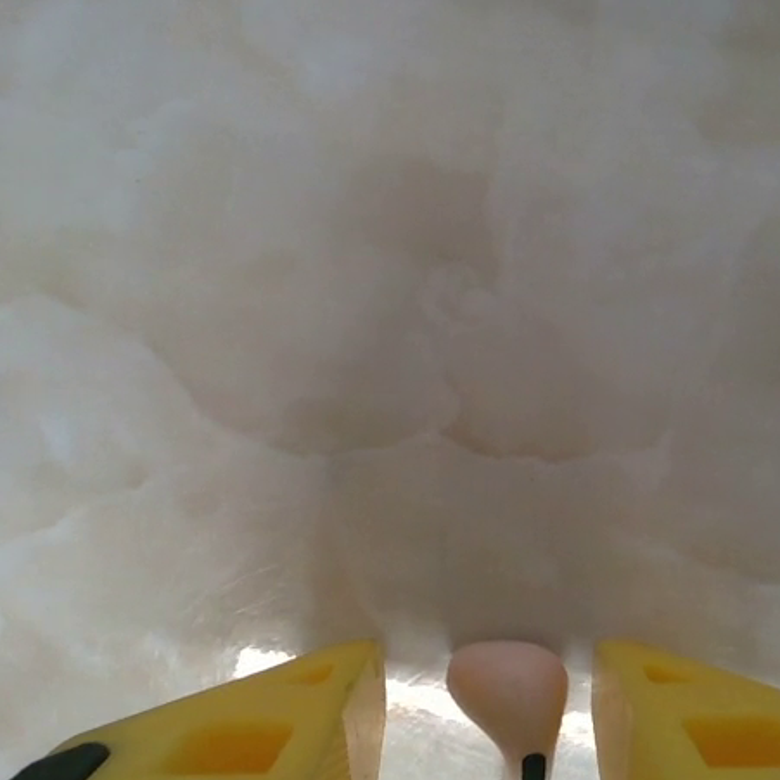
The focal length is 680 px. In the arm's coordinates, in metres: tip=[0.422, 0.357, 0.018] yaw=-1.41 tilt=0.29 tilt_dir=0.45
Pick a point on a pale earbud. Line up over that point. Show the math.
Pale earbud: pixel (511, 696)
Going straight down, the gripper lands at: (489, 672)
Error right in the image: about 0.004 m
Error up in the image: about -0.002 m
Image right, in the arm's axes = (cos(yaw), sin(yaw)) = (cos(-1.41), sin(-1.41)) = (0.160, -0.987)
Image up, in the arm's axes = (-sin(yaw), cos(yaw)) = (0.987, 0.160)
Move = error right * image right + error up * image up = 0.004 * (0.160, -0.987) + (-0.002) * (0.987, 0.160) = (-0.001, -0.004) m
Target = tip + move = (0.422, 0.357) + (-0.001, -0.004) = (0.421, 0.353) m
Distance to move = sqrt((-0.001)^2 + (-0.004)^2) = 0.004 m
Lined up to begin with (within 0.02 m)? 0.004 < 0.02, so yes
